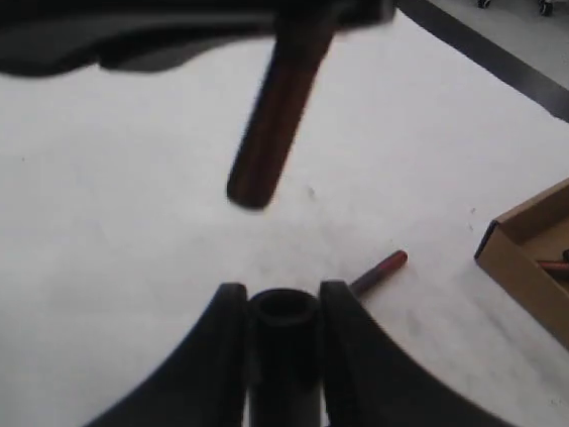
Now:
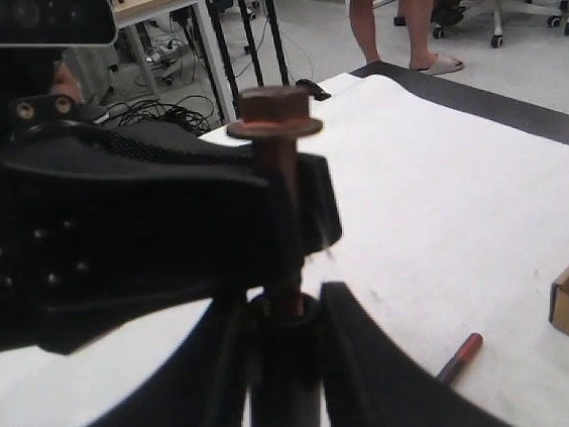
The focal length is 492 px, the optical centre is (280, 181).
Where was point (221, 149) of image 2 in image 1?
moved
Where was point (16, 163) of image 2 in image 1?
out of view
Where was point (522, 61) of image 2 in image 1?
[497, 27]
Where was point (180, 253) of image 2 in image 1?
moved
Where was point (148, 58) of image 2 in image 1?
out of view
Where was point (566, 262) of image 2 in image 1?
[505, 208]
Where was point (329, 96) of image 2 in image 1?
out of view
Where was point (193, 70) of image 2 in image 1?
out of view
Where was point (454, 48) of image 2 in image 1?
out of view
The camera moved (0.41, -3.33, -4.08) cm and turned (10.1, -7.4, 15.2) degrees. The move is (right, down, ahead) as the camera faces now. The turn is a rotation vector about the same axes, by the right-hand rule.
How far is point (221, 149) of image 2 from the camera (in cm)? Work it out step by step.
In image 1: it moved, so can't triangulate
Depth by eye ≈ 14.6 cm
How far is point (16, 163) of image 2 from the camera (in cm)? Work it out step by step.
In image 1: out of view, so can't triangulate
Depth by eye ≈ 12.2 cm
